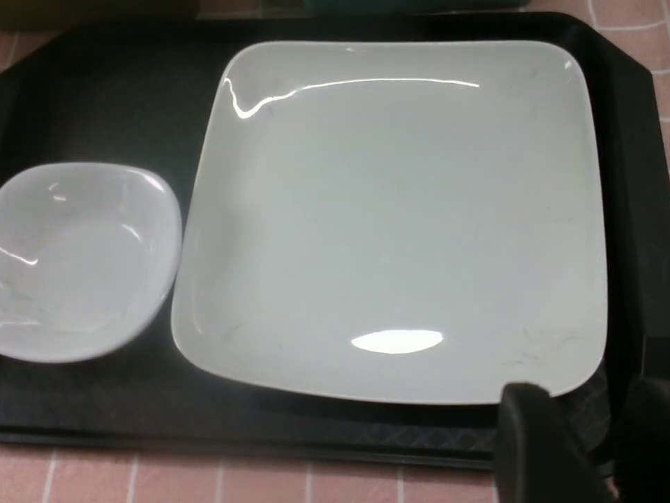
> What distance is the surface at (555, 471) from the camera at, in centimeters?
roughly 8.1cm
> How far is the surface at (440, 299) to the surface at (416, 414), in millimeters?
roughly 66mm
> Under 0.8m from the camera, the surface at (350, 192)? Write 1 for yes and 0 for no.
1
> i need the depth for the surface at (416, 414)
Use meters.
roughly 0.339m
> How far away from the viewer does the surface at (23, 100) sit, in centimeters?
roughly 43.4cm
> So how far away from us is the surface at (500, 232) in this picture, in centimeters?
roughly 37.3cm
